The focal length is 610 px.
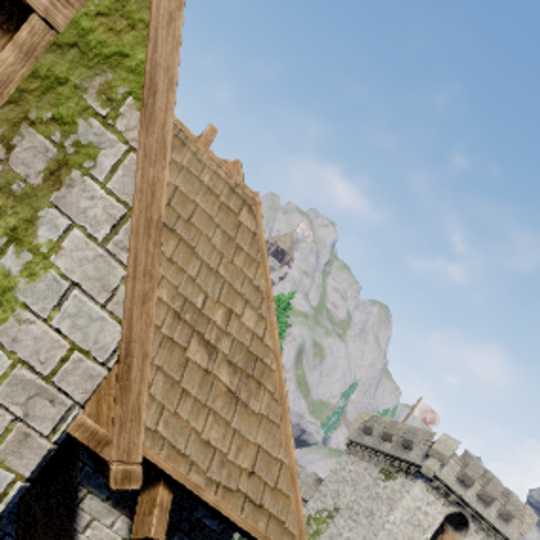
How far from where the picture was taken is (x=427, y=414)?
2223 inches

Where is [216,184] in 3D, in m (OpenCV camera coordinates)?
(-0.67, -0.93, 7.31)

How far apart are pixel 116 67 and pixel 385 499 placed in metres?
49.2

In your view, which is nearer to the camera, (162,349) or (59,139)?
(59,139)

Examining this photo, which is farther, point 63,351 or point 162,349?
point 162,349

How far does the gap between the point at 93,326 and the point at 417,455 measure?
48.8 metres

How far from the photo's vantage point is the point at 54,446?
2.26 m

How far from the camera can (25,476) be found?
2.18 m

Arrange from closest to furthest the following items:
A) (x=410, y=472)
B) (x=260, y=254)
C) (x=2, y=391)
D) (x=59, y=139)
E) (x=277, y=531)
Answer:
(x=2, y=391), (x=59, y=139), (x=277, y=531), (x=260, y=254), (x=410, y=472)

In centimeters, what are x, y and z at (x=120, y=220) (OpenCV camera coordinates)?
(-60, -19, 242)

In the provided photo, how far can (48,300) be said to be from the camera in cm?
227

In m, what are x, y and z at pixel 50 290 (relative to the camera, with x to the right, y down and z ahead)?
(-0.86, 0.08, 2.28)

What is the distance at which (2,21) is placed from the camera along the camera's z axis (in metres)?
2.35

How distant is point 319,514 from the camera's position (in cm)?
5067

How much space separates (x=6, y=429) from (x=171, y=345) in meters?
3.57

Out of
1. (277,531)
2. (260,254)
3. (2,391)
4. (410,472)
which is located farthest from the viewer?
(410,472)

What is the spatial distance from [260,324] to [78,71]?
181 inches

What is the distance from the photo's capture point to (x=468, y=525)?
4792 cm

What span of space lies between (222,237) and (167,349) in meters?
1.75

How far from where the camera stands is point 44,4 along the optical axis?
7.67 ft

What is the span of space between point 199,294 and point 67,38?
4099 millimetres

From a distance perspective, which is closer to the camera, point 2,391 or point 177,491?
point 2,391

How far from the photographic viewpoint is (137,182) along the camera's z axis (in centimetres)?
244
